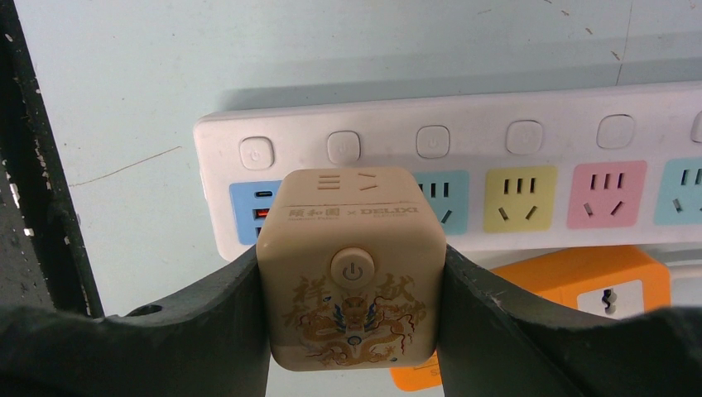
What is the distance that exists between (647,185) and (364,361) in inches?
6.30

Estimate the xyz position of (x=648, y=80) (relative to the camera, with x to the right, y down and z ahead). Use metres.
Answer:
(0.153, -0.062, 0.182)

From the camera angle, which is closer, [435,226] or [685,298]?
[435,226]

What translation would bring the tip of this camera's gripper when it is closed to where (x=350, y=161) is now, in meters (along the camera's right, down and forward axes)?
(-0.001, -0.035, 0.021)

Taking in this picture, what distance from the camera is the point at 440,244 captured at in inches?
4.10

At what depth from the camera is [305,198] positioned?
0.117 m

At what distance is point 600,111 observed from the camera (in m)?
0.159

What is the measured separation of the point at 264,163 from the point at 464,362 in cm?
12.5

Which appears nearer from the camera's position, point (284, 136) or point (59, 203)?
point (284, 136)

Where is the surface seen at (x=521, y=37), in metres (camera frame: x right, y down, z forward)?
(0.084, -0.082, 0.178)

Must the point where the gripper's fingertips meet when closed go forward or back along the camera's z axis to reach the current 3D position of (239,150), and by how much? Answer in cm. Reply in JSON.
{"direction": "forward", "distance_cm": 2.1}

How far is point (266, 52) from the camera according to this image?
18.4 cm

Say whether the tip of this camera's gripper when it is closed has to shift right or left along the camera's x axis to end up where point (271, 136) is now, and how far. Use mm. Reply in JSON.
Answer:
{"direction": "left", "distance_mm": 38}

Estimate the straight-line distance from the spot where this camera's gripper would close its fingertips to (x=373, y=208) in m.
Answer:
0.043

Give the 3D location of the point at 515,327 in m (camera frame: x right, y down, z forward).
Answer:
(0.028, 0.022, 0.062)

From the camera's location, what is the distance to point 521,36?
0.177 meters

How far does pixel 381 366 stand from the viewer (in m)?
0.117

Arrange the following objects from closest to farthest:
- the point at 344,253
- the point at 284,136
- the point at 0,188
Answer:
the point at 344,253
the point at 284,136
the point at 0,188

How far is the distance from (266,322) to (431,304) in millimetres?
51

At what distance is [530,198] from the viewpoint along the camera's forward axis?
0.571ft

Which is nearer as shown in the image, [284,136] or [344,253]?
[344,253]

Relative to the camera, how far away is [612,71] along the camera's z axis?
18.1 centimetres

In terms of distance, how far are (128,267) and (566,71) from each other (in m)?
0.284

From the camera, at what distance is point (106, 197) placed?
8.43 inches

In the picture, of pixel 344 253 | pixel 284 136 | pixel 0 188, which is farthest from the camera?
pixel 0 188

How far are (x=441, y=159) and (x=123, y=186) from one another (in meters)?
0.185

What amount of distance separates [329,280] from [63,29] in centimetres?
19.9
